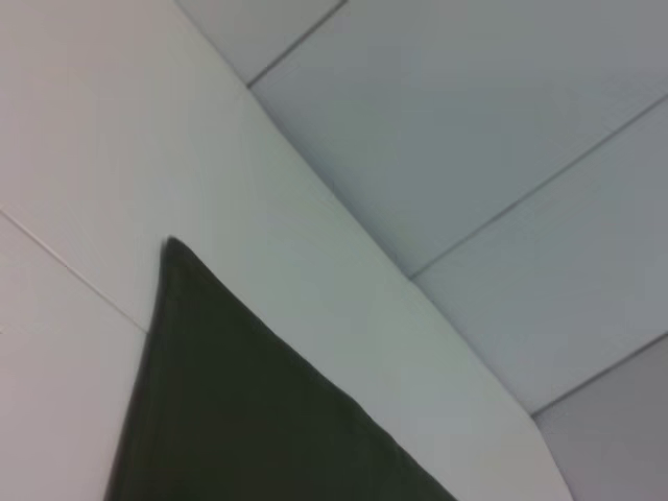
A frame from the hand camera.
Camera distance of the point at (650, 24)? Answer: Around 86.3 centimeters
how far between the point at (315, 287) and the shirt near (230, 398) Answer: Around 26.0 centimeters
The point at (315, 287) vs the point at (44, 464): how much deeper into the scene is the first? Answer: Around 37.7 centimeters
